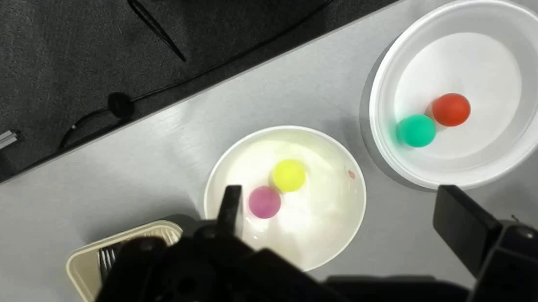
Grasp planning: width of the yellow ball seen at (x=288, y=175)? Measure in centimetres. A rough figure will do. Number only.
4
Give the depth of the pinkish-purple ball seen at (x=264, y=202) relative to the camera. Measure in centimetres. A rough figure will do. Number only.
43
